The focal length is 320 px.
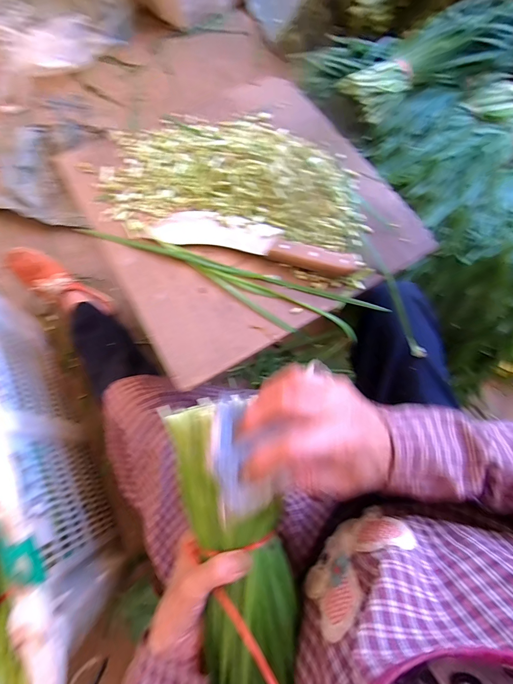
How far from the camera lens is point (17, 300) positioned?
2.473 ft

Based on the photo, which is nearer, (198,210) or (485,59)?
(198,210)

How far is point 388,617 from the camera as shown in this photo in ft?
0.657

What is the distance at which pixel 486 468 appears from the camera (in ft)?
0.855

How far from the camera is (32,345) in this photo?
25.05 inches

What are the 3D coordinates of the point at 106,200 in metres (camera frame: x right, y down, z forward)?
(-0.222, -0.210, 0.471)

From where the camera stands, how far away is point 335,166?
1.639ft

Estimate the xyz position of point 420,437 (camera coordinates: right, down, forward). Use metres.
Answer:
(0.137, 0.079, 0.265)

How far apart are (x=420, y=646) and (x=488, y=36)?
3.261ft

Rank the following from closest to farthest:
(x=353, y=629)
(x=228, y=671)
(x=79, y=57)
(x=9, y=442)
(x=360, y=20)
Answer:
(x=353, y=629) → (x=228, y=671) → (x=9, y=442) → (x=360, y=20) → (x=79, y=57)

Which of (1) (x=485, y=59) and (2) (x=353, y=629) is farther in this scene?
(1) (x=485, y=59)

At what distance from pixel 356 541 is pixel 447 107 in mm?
798

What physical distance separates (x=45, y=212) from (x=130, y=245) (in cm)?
63.6

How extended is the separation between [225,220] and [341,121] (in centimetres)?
38.7

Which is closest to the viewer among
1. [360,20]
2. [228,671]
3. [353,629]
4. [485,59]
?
[353,629]

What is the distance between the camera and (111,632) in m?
0.623

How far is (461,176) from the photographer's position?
1.913 ft

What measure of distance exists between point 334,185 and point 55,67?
1.089 m

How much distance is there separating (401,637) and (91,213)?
563 mm

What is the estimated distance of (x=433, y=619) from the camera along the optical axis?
206 millimetres

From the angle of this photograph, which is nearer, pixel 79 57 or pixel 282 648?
pixel 282 648

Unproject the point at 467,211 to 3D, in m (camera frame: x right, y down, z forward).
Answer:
(0.400, -0.248, 0.602)

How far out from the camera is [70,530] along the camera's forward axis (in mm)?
474
